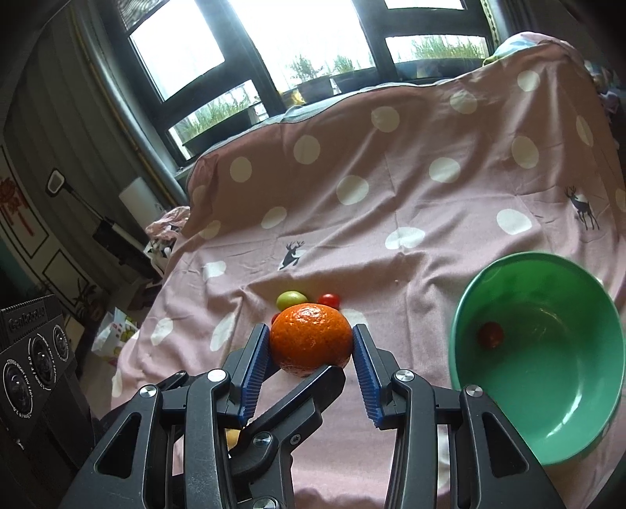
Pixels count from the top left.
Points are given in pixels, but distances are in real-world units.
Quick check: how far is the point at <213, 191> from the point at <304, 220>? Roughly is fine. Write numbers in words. Three hundred seventeen millimetres
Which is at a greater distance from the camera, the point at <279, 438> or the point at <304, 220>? The point at <304, 220>
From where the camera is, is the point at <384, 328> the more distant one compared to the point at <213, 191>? No
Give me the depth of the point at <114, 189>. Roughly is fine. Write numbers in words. One thousand four millimetres
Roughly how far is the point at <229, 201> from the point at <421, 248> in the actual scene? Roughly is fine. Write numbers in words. Four hundred ninety-nine millimetres
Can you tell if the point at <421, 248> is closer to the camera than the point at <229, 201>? Yes
